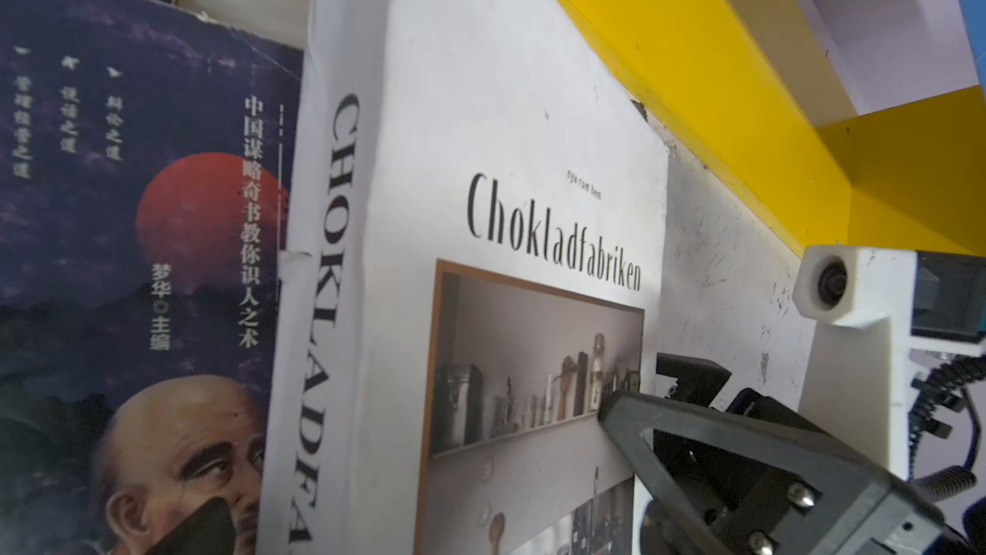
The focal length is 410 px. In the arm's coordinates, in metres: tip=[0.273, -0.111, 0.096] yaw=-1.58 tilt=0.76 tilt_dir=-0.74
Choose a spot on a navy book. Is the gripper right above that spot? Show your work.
Navy book: pixel (84, 122)
Going straight down, the gripper lands at: (428, 511)
Gap right in the image ~ -0.075 m
Gap up in the image ~ 0.089 m
Image right, in the arm's axes = (cos(yaw), sin(yaw)) = (cos(-1.58), sin(-1.58)) = (-0.009, -1.000)
Image up, in the arm's axes = (-sin(yaw), cos(yaw)) = (1.000, -0.009)
Move = gap right * image right + gap up * image up = -0.075 * (-0.009, -1.000) + 0.089 * (1.000, -0.009) = (0.090, 0.074) m
New position = tip + move = (0.273, -0.111) + (0.090, 0.074) = (0.363, -0.037) m
Length of the move = sqrt(0.090**2 + 0.074**2) = 0.117 m
Lined up (within 0.02 m)? 0.117 >= 0.02, so no
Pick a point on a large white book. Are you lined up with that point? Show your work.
Large white book: pixel (470, 263)
Going straight down, the gripper lands at: (428, 511)
Gap right in the image ~ 0.010 m
Gap up in the image ~ 0.058 m
Image right, in the arm's axes = (cos(yaw), sin(yaw)) = (cos(-1.58), sin(-1.58)) = (-0.009, -1.000)
Image up, in the arm's axes = (-sin(yaw), cos(yaw)) = (1.000, -0.009)
Move = gap right * image right + gap up * image up = 0.010 * (-0.009, -1.000) + 0.058 * (1.000, -0.009) = (0.058, -0.011) m
New position = tip + move = (0.273, -0.111) + (0.058, -0.011) = (0.331, -0.122) m
Length of the move = sqrt(0.058**2 + (-0.011)**2) = 0.059 m
Lined up (within 0.02 m)? 0.059 >= 0.02, so no
